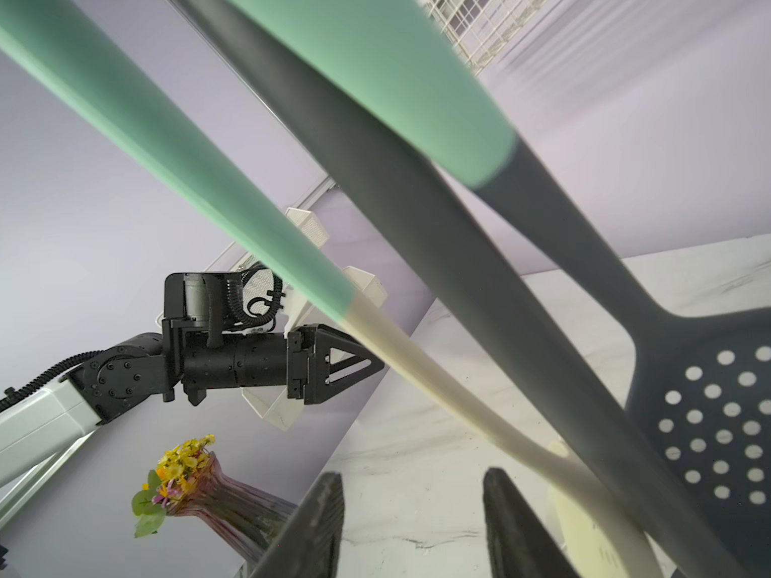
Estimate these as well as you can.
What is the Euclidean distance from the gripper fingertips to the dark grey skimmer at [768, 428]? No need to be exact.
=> My estimate: 16 centimeters.
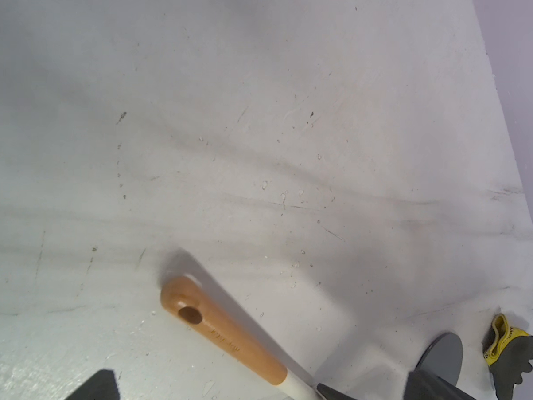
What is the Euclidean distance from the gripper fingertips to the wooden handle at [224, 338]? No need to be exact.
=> My estimate: 12 centimeters.
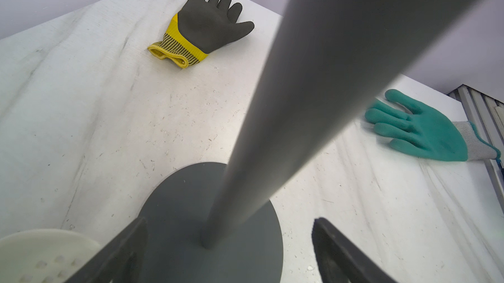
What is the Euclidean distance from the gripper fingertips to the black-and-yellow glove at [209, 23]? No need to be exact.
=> My estimate: 31 centimeters.
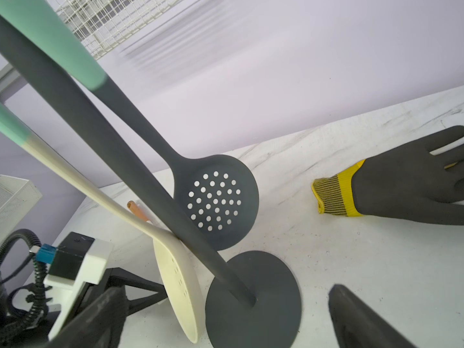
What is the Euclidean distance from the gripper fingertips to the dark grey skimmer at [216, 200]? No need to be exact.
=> My estimate: 16 centimeters.
